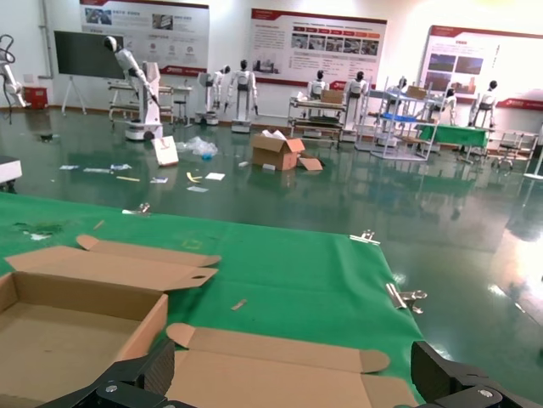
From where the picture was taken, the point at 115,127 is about 634 centimeters away.
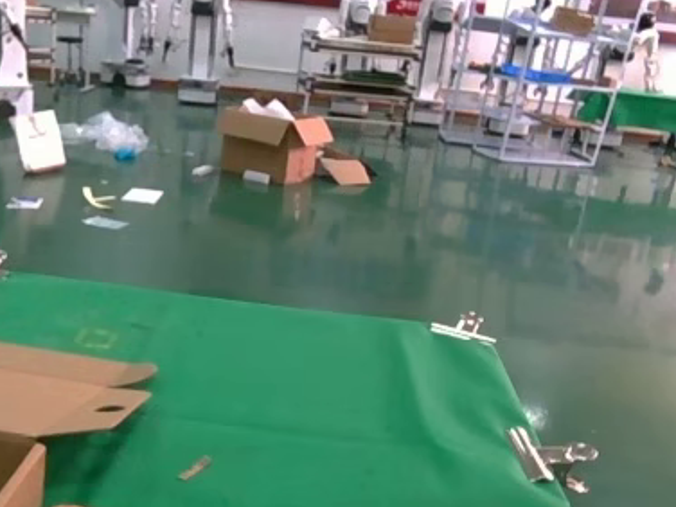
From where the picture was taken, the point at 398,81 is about 667 centimeters away.
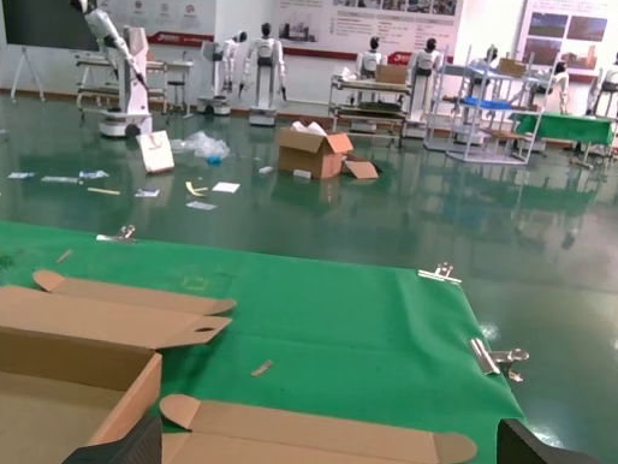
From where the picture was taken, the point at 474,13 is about 616 centimeters away.
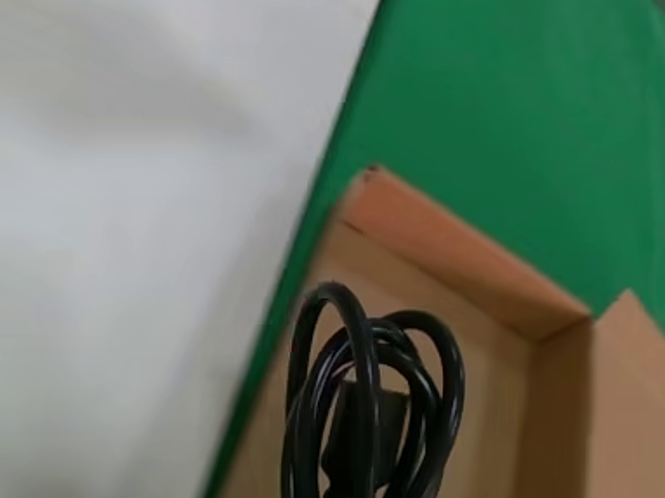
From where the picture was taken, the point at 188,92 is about 41 centimeters away.
